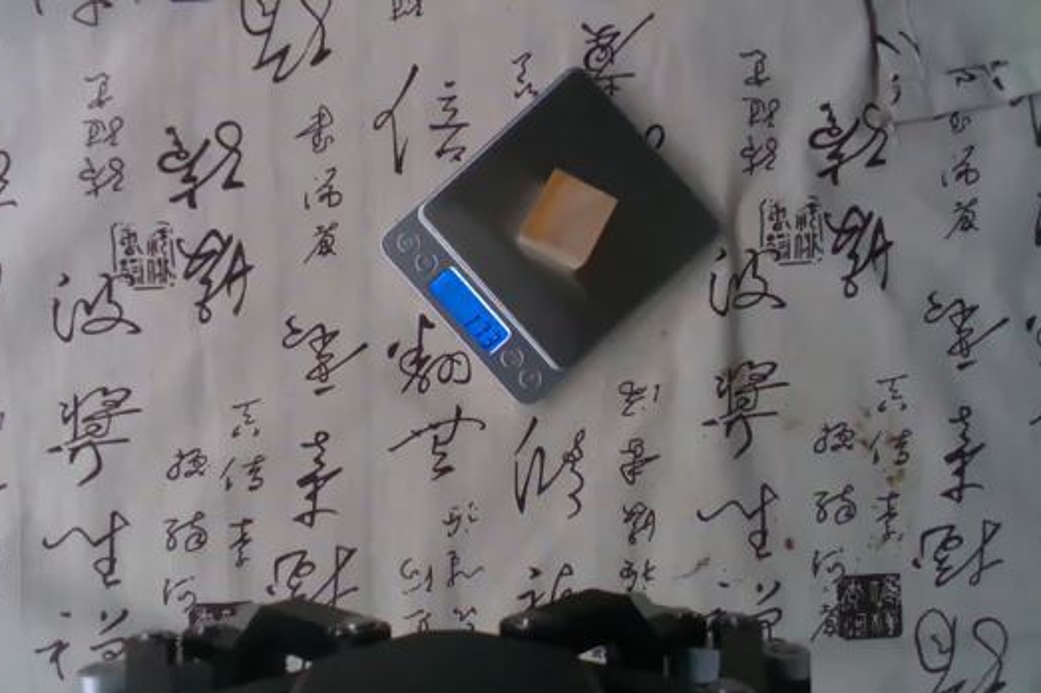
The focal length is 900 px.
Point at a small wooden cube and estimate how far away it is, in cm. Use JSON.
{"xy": [572, 210], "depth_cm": 38.0}
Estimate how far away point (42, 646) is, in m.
0.42
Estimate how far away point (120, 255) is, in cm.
42.0
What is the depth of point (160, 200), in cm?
42.0
